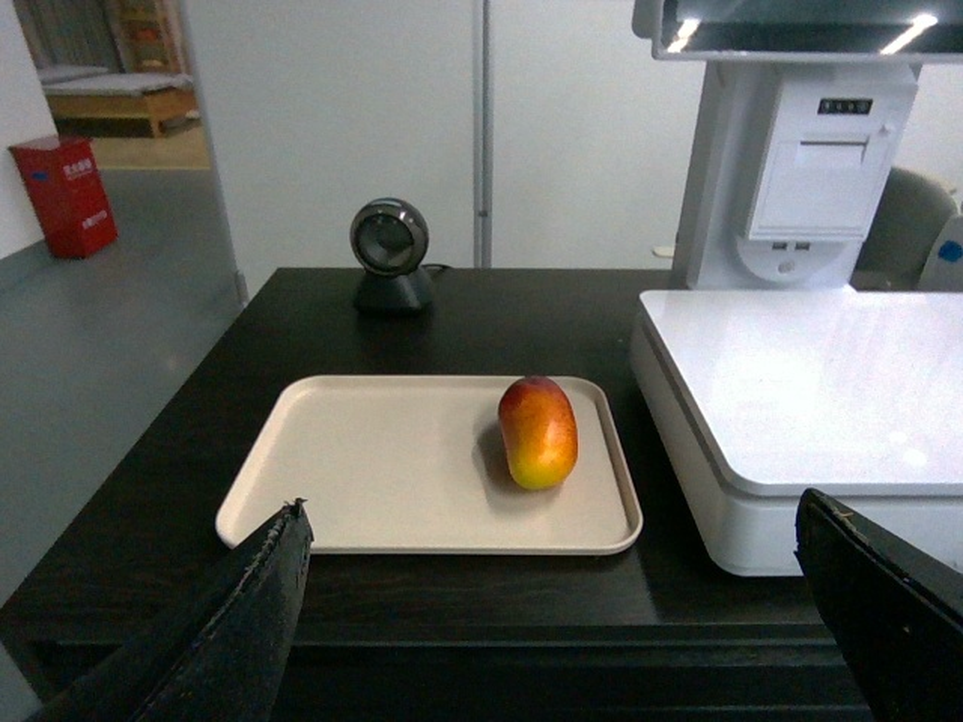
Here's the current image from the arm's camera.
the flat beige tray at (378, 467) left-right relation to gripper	left
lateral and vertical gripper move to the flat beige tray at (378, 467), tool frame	left by 10.4 centimetres, down by 24.8 centimetres
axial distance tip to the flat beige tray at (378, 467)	31.2 centimetres
